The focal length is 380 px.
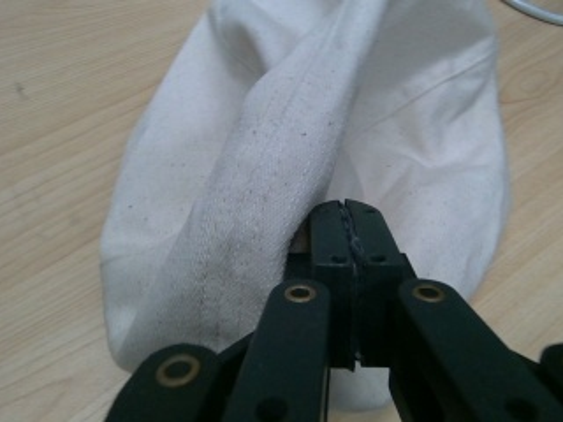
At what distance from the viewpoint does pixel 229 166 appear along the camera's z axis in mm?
103

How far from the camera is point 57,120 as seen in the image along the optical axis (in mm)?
223

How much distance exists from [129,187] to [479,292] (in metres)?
0.171

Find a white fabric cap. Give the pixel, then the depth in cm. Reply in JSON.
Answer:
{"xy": [317, 159], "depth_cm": 10.4}

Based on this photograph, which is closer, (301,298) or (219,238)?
(301,298)

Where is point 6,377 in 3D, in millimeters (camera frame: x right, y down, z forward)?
(-114, 69, 163)

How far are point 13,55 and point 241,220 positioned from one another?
0.239 m

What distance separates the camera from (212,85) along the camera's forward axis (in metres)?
0.204

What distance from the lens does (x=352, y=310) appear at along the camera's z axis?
81 millimetres

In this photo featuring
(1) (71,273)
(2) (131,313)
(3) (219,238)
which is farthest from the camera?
(1) (71,273)

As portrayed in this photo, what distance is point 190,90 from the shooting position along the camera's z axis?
0.202m

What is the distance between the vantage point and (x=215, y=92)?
203 mm

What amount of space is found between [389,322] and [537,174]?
0.178 meters

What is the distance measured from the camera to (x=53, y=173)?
0.678 ft

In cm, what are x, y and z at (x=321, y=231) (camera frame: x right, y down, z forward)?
(1.0, 0.5, 9.5)

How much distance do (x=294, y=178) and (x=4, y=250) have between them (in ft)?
0.538

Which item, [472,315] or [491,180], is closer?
[472,315]

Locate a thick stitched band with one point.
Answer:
(282,176)

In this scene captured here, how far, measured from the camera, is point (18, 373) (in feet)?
0.537
